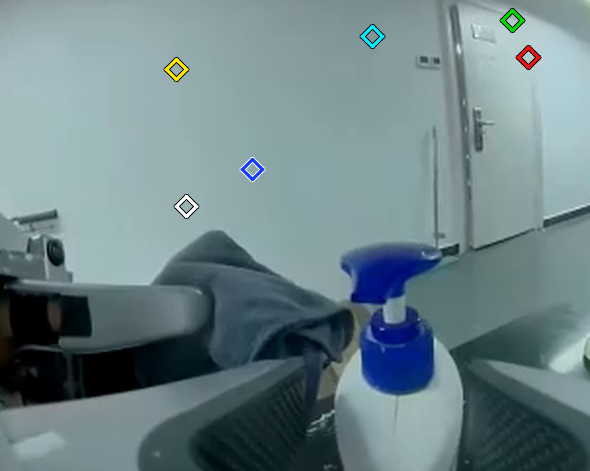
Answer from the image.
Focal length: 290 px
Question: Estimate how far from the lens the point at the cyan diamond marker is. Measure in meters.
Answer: 1.65

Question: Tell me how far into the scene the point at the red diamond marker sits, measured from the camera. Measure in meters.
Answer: 1.81

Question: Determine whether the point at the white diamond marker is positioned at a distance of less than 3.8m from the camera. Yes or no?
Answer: Yes

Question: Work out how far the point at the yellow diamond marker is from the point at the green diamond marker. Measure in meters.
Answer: 2.70

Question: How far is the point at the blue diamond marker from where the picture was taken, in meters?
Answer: 1.70

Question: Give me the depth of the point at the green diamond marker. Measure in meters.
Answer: 1.73

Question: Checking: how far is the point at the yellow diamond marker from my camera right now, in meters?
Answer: 1.54

